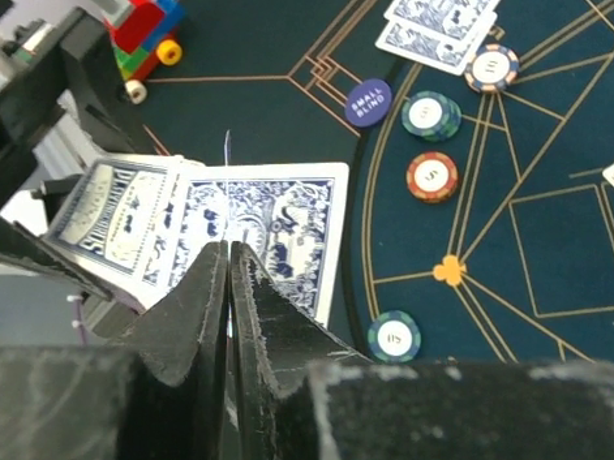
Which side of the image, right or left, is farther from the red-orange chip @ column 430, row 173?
left
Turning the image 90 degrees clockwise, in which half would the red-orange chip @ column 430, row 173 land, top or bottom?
bottom
